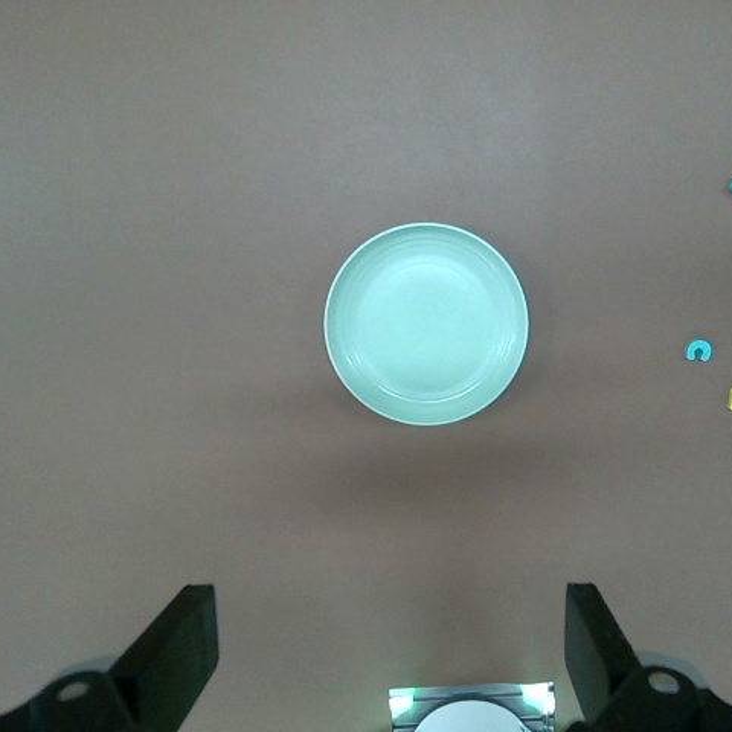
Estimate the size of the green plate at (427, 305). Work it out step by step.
Physical size: about 19.5 cm
Opposite edges: (426, 223), (426, 424)
Size in pixels = 424 - 223 = 201 px
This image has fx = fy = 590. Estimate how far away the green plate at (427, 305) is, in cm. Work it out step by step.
Distance = focal length * physical size / size in pixels = 590 * 19.5 / 201 = 57.2 cm
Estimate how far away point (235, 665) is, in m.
0.679
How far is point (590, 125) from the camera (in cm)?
55.1
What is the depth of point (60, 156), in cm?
55.5
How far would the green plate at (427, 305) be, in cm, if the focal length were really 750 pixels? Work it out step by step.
Distance = focal length * physical size / size in pixels = 750 * 19.5 / 201 = 72.8 cm
